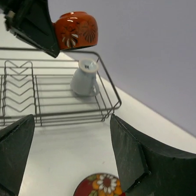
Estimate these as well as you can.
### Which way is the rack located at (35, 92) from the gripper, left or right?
Left.

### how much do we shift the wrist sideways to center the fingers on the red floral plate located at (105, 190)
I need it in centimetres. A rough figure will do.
Right by 7 centimetres.

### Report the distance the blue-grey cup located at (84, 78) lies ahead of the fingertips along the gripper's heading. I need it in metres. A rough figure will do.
0.31 metres.

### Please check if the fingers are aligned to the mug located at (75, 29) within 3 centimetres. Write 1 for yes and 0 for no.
1

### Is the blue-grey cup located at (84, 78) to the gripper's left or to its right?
Right.

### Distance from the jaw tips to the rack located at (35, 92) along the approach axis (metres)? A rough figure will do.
0.30 metres.

